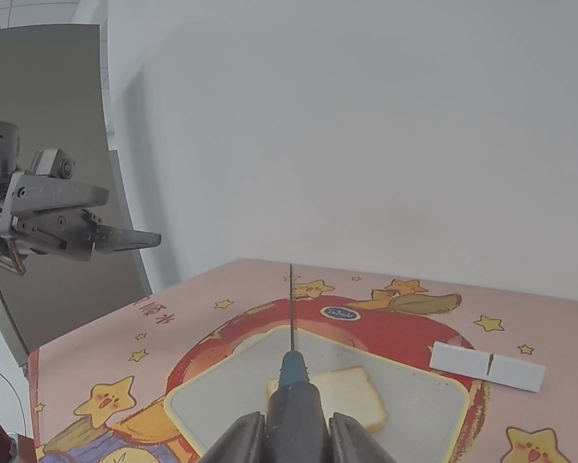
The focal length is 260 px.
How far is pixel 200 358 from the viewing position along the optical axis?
29.9 centimetres

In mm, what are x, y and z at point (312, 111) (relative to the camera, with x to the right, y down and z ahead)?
(47, -255, 541)

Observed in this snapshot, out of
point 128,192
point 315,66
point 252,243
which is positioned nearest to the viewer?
point 315,66

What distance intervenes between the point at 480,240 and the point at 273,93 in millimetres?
533

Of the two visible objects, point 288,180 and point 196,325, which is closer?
point 196,325

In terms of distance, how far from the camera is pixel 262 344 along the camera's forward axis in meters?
0.31

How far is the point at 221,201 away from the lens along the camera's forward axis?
0.79 m

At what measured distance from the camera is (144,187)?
3.776 ft

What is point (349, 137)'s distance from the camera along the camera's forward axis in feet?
1.64

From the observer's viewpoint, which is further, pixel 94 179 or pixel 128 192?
pixel 128 192

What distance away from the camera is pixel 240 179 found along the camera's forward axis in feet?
2.36

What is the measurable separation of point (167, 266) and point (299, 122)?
2.993 ft

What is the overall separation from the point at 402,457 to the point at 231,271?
57.9 centimetres

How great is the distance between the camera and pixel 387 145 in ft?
1.49

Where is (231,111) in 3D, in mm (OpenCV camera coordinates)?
(-157, -331, 696)

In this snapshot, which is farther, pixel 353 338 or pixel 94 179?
pixel 94 179

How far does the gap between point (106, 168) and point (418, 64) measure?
0.95m

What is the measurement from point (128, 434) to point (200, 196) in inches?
29.81

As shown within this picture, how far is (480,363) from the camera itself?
19.1cm

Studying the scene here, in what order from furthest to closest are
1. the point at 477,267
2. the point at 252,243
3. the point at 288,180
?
the point at 252,243 > the point at 288,180 > the point at 477,267

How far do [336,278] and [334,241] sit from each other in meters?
0.09

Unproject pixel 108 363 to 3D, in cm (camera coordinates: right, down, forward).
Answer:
(-27.0, 18.1, 30.5)

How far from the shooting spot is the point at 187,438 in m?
0.17
